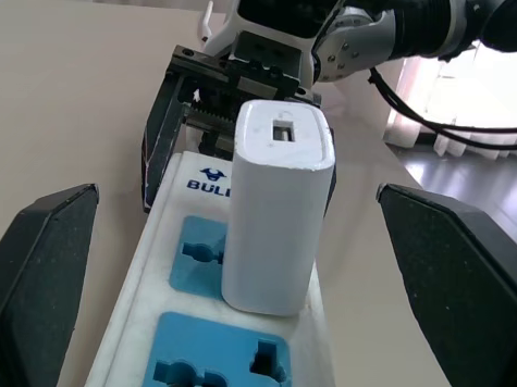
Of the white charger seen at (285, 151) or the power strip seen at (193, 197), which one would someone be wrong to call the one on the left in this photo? the white charger
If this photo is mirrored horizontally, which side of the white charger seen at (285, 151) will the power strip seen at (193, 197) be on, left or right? right
